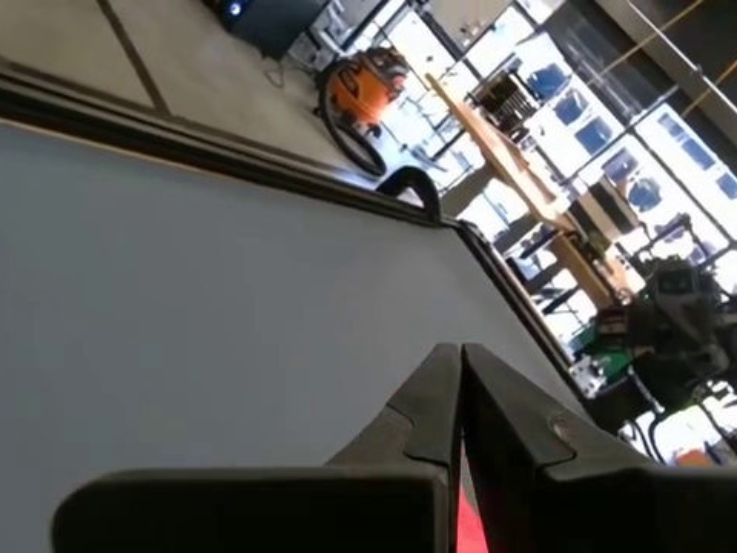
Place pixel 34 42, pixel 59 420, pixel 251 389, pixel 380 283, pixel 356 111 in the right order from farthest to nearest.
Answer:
pixel 356 111 > pixel 34 42 > pixel 380 283 > pixel 251 389 > pixel 59 420

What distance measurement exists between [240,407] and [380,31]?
3.460 metres

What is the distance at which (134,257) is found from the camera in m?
0.316

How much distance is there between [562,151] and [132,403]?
3647mm

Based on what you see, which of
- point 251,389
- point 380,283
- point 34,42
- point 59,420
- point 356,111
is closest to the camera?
point 59,420

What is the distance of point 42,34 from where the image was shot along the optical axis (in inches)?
66.95

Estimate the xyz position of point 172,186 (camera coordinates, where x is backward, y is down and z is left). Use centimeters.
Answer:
(-38.7, -6.7, 14.6)

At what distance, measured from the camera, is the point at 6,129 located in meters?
0.314

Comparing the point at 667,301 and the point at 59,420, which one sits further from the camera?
the point at 667,301

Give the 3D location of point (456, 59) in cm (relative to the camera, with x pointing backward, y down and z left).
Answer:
(-342.7, -151.4, -62.0)

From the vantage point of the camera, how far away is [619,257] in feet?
6.348

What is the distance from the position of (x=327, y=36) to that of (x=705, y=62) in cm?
245.5

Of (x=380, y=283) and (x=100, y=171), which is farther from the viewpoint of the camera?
(x=380, y=283)

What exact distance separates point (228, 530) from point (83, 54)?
84.30 inches

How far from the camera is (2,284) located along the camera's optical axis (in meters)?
0.248

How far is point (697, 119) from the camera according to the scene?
3.096 meters

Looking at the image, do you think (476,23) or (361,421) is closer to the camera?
(361,421)

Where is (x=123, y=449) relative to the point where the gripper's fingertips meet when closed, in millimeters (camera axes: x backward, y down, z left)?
(-126, 58, 130)

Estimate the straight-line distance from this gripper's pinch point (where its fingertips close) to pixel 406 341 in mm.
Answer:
364

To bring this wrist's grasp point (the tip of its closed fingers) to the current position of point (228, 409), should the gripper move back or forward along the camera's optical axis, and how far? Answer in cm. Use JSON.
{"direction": "forward", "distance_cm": 17.9}

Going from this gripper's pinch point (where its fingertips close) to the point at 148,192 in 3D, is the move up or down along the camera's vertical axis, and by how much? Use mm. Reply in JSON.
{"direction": "up", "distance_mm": 79}

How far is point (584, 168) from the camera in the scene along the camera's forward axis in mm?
3386

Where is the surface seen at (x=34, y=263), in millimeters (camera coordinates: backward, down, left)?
(-268, -7, 169)

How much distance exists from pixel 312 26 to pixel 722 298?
10.010 ft

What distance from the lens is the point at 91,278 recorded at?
285 millimetres

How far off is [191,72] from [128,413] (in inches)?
90.26

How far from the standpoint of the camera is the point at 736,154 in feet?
9.885
